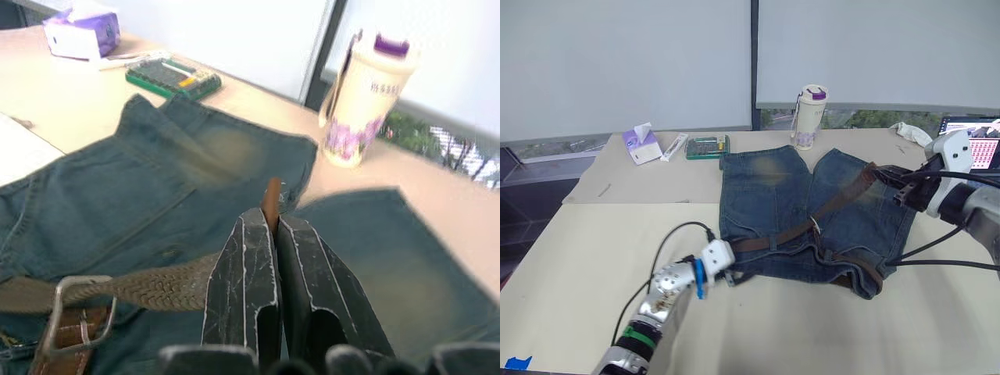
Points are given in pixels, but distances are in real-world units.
How far do you reckon the spot at pixel (139, 172) is from the spot at pixel (244, 225)?

Roughly 12.7 inches.

For this image, is the spot at pixel (244, 225) less than 6 inches away from the camera?

Yes.

is the spot at pixel (146, 226) more distant from the lens than the spot at pixel (202, 175)

No.

Next: the spot at pixel (103, 213) or the spot at pixel (139, 172), which is closer to the camera?

The spot at pixel (103, 213).

need distance the spot at pixel (103, 213) to the spot at pixel (146, 226)

Roughly 1.9 inches.

Compute the depth of the spot at pixel (184, 206) in camera coordinates.

Roughly 13.5 inches.

